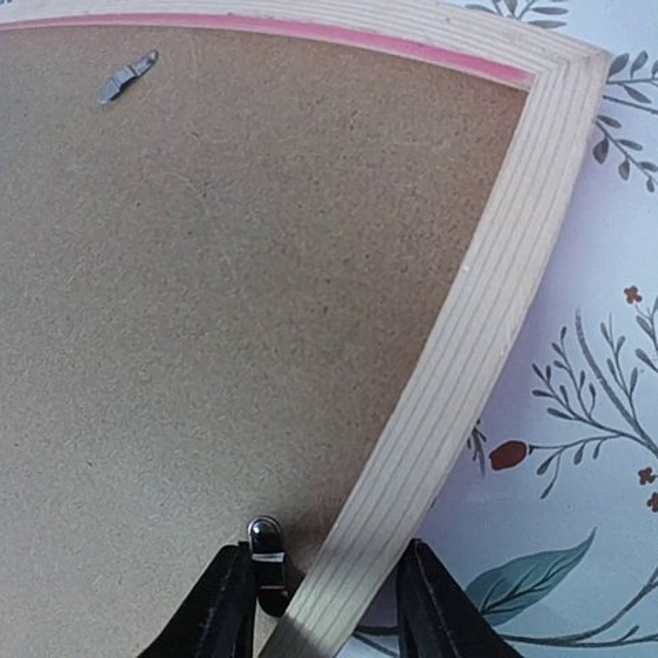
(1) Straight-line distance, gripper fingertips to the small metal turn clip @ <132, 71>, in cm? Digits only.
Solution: 15.8
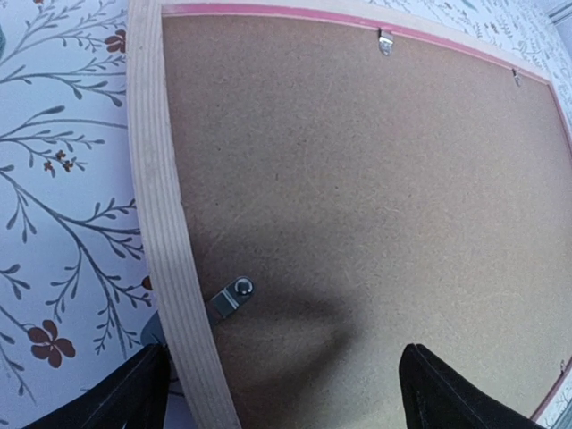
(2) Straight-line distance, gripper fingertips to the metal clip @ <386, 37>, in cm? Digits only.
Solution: 17.7
